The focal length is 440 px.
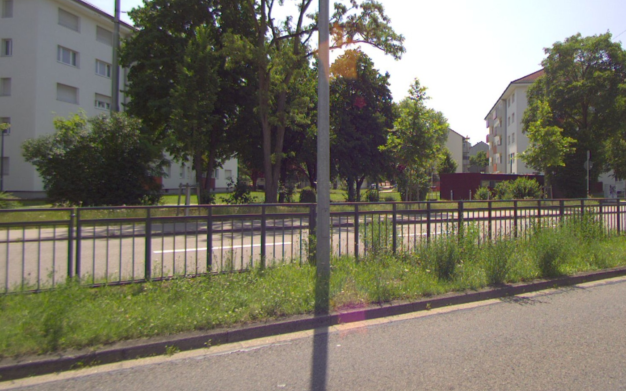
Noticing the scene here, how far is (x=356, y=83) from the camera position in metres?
28.6

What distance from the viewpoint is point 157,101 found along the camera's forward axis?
70.6ft

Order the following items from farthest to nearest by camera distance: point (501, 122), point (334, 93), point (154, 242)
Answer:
point (501, 122), point (334, 93), point (154, 242)

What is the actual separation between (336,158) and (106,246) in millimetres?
17738

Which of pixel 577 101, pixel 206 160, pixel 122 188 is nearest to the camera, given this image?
pixel 122 188

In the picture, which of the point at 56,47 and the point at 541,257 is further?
the point at 56,47

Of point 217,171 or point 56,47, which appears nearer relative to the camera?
point 56,47

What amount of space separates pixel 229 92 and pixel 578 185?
27.4 metres

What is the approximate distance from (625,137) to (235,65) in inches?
1527

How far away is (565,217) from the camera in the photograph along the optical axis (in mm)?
8213

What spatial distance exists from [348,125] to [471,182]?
13.5 m

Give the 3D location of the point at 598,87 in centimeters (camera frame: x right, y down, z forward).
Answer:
(2196, -796, 3128)

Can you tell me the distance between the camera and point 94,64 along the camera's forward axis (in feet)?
123

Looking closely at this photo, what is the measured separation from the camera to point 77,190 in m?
18.2

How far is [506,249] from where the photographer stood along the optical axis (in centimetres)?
563

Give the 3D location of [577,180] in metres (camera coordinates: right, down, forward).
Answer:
(20.94, -1.06, 32.70)

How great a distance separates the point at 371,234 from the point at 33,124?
1284 inches

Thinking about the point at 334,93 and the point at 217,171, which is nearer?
the point at 334,93

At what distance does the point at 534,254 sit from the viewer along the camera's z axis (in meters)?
5.80

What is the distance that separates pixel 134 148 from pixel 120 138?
2.65 ft

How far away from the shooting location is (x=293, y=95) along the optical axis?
26.1 metres

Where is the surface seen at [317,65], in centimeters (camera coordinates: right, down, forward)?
(7, -159, 558)

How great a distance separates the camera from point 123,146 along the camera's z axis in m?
18.8
